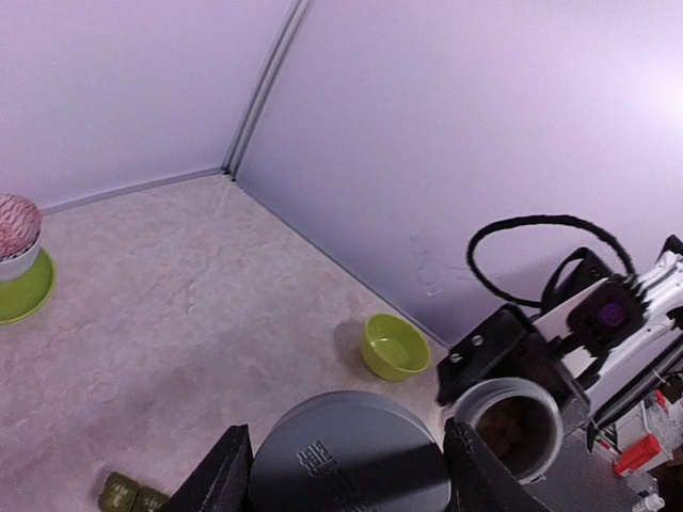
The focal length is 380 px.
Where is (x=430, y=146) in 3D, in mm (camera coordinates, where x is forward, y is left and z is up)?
(659, -160, 201)

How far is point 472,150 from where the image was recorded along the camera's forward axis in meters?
0.627

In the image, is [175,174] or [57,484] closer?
[57,484]

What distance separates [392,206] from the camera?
2.394ft

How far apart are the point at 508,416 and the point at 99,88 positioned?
24.16 inches

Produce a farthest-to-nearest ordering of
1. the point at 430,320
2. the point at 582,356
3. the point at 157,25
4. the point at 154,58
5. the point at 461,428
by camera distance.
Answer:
the point at 430,320
the point at 154,58
the point at 157,25
the point at 582,356
the point at 461,428

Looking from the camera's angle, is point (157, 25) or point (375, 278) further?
point (375, 278)

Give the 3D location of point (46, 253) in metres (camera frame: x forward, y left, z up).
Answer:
(0.384, 0.384, 0.004)

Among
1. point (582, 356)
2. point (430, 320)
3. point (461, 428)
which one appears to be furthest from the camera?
point (430, 320)

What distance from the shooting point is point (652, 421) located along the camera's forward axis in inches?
23.38

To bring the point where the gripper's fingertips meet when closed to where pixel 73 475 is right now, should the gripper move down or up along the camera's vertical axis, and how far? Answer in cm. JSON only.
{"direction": "down", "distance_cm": 14.9}

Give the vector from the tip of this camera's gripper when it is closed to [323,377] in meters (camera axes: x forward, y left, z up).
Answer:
(0.398, 0.027, -0.112)

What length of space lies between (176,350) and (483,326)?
35.1 cm

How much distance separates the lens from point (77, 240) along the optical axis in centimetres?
45.2

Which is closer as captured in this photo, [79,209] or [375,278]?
[79,209]

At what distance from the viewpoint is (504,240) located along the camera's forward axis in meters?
0.649

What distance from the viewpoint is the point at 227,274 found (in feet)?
1.840

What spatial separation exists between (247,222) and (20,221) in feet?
1.338

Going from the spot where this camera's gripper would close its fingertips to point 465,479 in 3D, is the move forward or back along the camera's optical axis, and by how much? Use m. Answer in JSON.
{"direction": "back", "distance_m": 0.021}

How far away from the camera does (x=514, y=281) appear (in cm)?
66.0

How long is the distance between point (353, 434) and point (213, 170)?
0.830m

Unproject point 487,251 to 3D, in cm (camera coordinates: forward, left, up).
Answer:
(66.9, -26.9, 1.0)

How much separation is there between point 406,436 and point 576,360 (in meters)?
0.197

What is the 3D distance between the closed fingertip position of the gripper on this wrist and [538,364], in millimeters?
173

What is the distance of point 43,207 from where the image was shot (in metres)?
0.468

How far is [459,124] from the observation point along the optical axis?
622mm

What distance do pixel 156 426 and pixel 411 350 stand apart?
0.386 m
